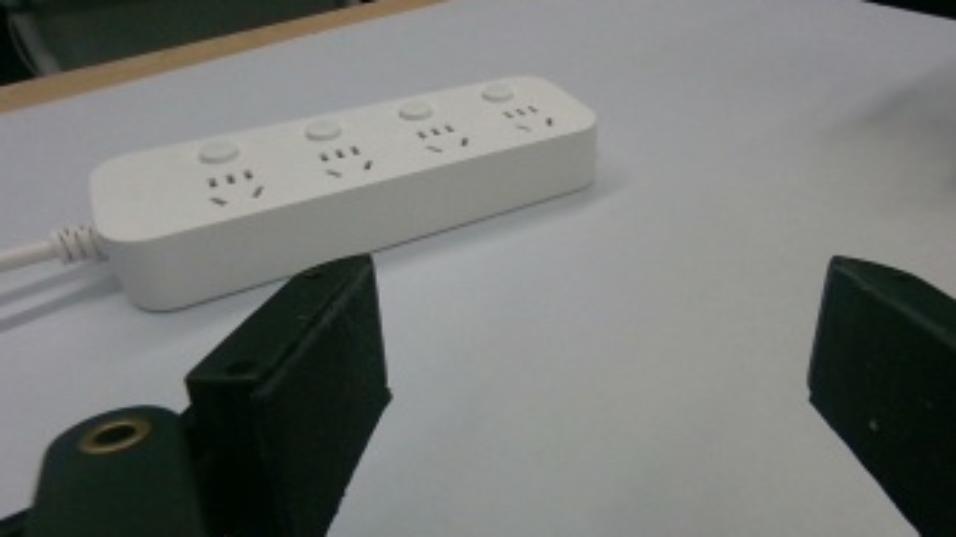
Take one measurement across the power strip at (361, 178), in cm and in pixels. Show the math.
True span: about 19.8 cm
Opposite edges: (103, 243), (593, 121)
Span in pixels = sqrt((593 - 103)^2 + (243 - 121)^2) = 505 px
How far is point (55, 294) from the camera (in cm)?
23.6
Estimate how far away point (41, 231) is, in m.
0.263
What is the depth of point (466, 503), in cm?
17.4
